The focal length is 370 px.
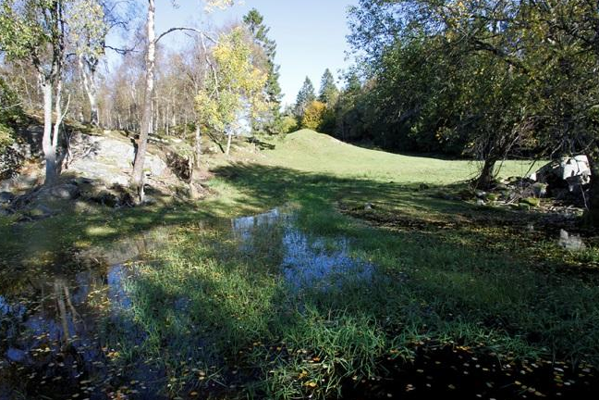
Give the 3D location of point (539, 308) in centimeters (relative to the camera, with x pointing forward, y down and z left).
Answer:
(586, 170, -376)

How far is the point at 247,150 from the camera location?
43.6 m

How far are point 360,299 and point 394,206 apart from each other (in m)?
11.0

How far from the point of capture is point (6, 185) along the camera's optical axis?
16214 millimetres

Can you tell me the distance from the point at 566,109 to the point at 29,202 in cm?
1726

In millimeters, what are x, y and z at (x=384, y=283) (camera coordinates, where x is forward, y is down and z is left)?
(7059, 1581, -1598)

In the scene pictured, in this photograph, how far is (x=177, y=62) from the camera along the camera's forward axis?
32.1 m

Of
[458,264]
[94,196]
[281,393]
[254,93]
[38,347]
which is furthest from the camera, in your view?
[254,93]

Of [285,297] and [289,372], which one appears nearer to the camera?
[289,372]

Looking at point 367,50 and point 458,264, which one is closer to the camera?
point 458,264

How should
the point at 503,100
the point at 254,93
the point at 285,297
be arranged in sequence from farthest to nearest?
the point at 254,93, the point at 503,100, the point at 285,297

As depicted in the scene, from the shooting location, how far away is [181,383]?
4304 millimetres

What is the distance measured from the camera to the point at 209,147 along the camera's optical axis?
38507 millimetres

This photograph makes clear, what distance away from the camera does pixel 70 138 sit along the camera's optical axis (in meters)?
18.9

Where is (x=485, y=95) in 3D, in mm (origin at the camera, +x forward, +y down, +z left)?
(11268, -3142, -5625)

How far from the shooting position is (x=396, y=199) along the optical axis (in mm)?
18863

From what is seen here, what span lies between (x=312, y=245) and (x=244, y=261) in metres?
2.25

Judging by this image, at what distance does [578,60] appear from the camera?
796 cm

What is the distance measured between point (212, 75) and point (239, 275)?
12.7 m

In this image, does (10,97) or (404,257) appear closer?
(404,257)

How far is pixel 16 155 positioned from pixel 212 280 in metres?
16.4

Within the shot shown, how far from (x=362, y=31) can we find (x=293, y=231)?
936 cm

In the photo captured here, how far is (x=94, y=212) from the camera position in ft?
44.9
